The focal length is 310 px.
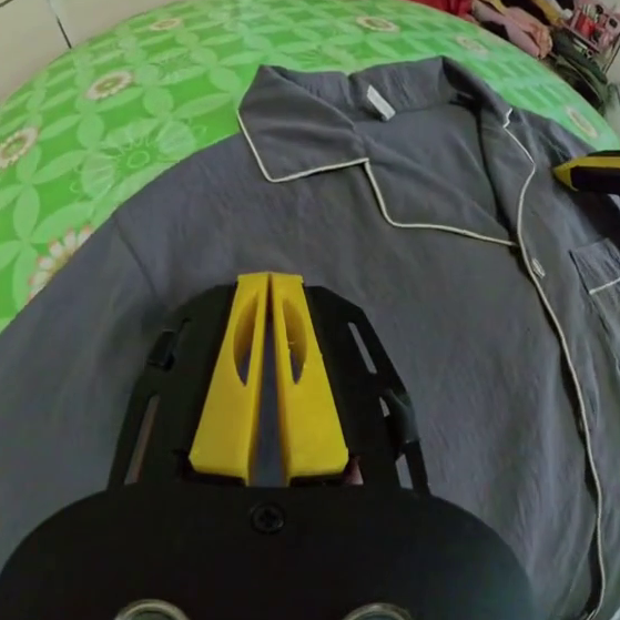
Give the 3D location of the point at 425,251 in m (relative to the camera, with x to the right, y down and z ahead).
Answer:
(0.085, -0.041, 0.220)

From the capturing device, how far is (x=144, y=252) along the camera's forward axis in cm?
19.1

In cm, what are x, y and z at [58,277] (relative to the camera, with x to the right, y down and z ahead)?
(-17.7, -2.0, 17.3)

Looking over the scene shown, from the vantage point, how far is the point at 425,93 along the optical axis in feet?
0.97

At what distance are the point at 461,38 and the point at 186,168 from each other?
586 mm

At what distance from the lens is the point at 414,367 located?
18.8 centimetres

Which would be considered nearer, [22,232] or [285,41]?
[22,232]

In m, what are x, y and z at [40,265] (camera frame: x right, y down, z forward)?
(-0.210, -0.031, 0.183)

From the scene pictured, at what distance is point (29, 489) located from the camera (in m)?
0.13

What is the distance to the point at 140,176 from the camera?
0.729 ft

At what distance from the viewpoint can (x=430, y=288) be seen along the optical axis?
209 mm

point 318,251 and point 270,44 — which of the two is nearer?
point 318,251

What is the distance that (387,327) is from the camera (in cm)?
19.5

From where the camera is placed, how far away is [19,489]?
129 mm

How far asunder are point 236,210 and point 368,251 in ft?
0.32

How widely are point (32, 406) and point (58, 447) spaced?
3.4cm

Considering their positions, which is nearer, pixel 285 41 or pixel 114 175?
pixel 114 175

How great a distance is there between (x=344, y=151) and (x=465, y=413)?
8.67 inches

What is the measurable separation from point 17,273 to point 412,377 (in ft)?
0.99

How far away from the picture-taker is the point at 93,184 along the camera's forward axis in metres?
0.21

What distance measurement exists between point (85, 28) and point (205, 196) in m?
0.76
